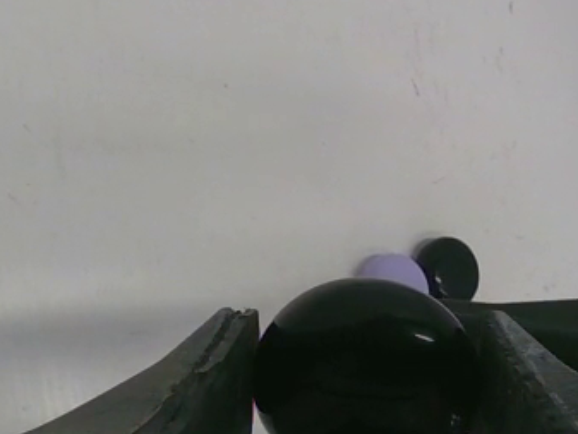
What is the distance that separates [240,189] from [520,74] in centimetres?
28.7

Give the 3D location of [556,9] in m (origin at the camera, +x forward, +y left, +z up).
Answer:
(0.587, -0.240, 0.187)

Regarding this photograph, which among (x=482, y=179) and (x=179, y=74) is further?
(x=482, y=179)

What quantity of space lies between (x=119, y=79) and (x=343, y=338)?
0.267m

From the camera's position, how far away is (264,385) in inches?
5.37

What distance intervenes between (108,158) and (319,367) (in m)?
0.245

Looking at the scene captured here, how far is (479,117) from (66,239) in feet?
1.033

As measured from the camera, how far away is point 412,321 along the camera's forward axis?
128 mm

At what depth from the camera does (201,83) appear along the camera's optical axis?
38.4 centimetres

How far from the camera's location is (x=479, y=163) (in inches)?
19.33

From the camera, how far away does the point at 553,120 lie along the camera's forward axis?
1.806 ft

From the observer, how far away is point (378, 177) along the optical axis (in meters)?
0.436

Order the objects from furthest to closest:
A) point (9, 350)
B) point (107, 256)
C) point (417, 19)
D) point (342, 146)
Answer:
1. point (417, 19)
2. point (342, 146)
3. point (107, 256)
4. point (9, 350)

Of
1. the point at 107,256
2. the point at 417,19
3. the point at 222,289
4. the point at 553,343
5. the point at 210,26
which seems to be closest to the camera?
the point at 553,343

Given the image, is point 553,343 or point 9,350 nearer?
point 553,343

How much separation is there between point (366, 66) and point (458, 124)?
0.287 ft

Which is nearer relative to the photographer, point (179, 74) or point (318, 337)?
point (318, 337)

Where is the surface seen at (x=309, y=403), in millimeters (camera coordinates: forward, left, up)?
(131, -4, -37)

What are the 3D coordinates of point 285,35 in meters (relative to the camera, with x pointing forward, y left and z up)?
(0.421, 0.001, 0.111)

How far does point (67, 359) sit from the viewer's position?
0.317 metres

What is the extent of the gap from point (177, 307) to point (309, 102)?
0.503 ft

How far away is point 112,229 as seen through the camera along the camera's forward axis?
34.0cm

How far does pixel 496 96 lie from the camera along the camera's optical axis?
0.518 m
